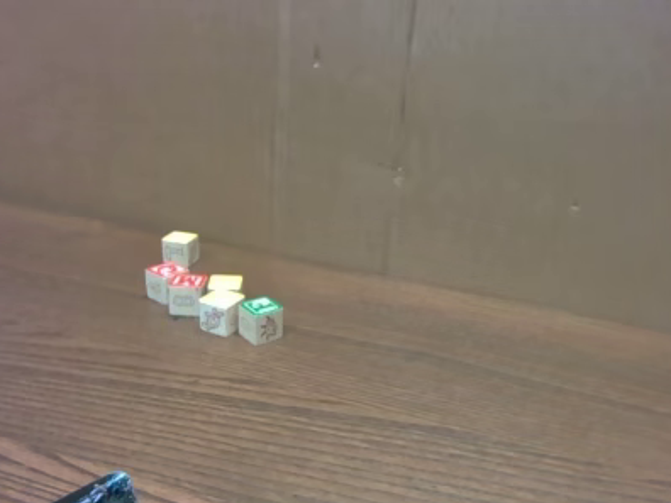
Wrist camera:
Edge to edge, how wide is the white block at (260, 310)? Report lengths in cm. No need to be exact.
4
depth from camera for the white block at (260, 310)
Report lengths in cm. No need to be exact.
48
